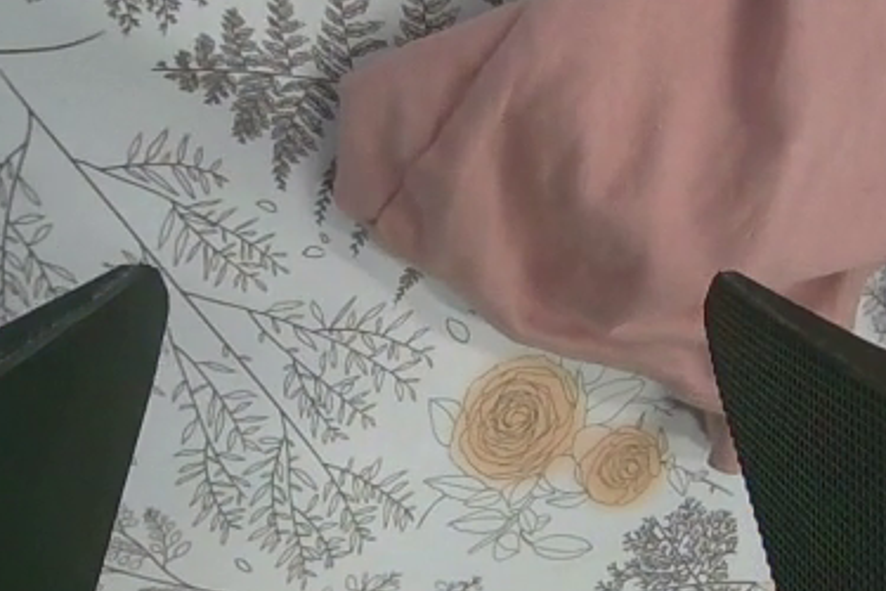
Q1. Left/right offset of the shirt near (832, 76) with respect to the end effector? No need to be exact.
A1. 0.09 metres to the right.

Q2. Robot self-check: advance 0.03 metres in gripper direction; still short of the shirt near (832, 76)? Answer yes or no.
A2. Yes.

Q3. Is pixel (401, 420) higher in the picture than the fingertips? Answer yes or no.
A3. No.

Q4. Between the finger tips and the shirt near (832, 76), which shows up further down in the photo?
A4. The finger tips.

